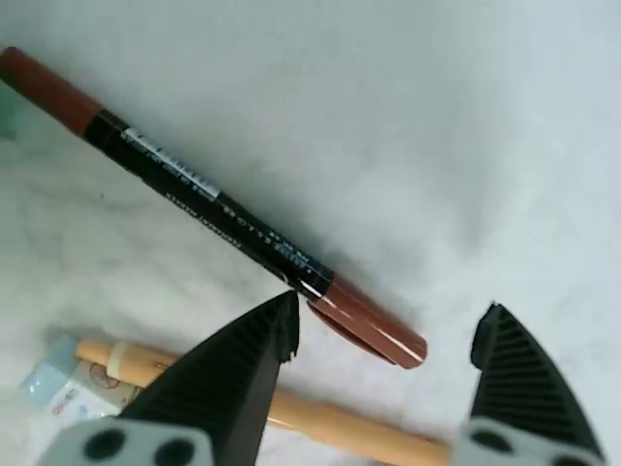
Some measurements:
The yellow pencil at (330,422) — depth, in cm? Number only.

17.9

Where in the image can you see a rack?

Not in the image

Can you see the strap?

No

